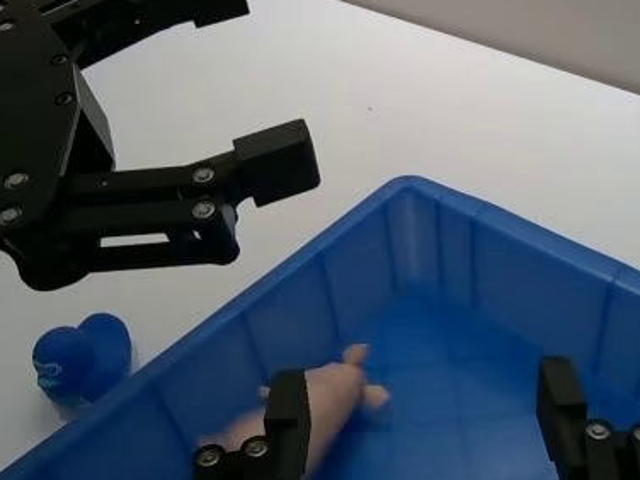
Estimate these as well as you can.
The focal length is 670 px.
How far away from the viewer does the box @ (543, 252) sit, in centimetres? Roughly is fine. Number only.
30

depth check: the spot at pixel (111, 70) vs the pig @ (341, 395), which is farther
spot at pixel (111, 70)

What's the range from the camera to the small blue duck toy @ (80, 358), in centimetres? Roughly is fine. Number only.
35

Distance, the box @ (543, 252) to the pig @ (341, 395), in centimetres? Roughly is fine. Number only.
11

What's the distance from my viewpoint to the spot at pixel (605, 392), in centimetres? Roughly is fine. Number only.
31

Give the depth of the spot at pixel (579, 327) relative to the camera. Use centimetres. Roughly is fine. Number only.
31

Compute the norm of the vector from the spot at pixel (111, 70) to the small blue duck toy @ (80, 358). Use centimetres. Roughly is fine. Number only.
38

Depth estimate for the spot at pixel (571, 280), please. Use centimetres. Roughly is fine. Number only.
30

